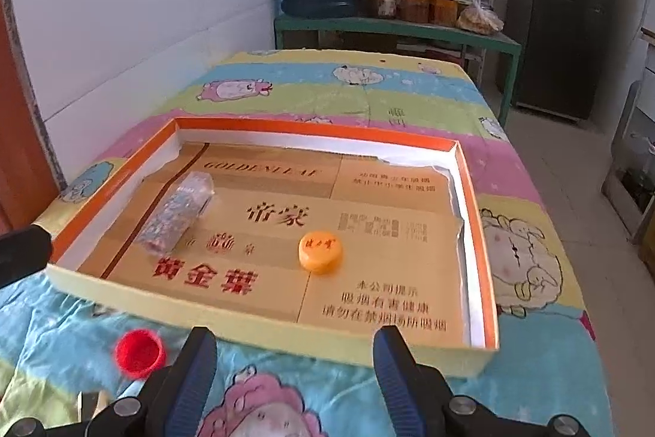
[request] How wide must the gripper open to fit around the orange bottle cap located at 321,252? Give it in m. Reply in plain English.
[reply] Just about 0.030 m.
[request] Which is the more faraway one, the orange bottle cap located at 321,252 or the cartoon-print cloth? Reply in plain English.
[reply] Probably the cartoon-print cloth.
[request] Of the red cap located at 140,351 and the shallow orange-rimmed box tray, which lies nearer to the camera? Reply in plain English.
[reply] I'd say the red cap.
